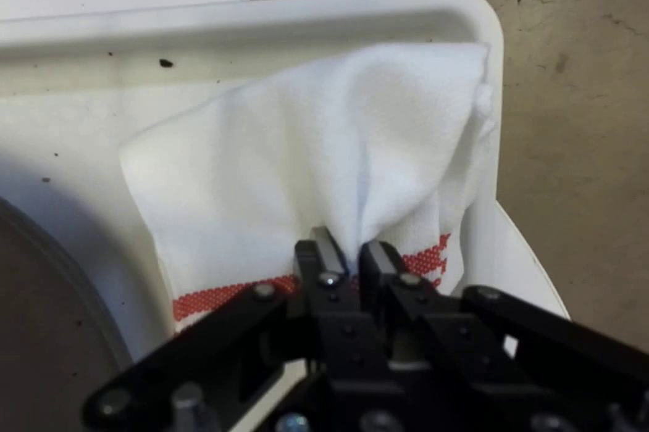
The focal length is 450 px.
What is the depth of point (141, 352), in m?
0.28
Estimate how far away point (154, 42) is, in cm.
22.7
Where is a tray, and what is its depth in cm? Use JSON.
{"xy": [65, 102], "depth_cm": 24.3}
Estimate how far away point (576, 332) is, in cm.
10.7
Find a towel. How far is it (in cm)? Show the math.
Pixel: (238, 210)
Endpoints: (138, 208), (482, 158)
Apparent size = sqrt((482 - 138)**2 + (208 - 158)**2) = 348 px
Actual size ~ 13.0 cm
Depth = focal length * actual size / apparent size = 450 * 13.0 / 348 = 16.8 cm
